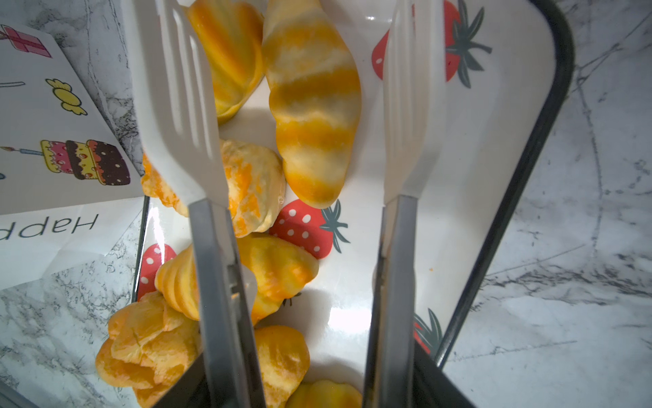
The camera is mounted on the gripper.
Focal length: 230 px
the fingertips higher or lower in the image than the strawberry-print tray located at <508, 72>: lower
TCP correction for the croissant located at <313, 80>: left 1 centimeter, then up 9 centimeters
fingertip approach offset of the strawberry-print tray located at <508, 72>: 8 centimeters
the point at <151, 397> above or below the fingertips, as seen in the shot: below
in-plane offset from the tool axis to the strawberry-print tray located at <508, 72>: right 10 centimeters, then up 9 centimeters
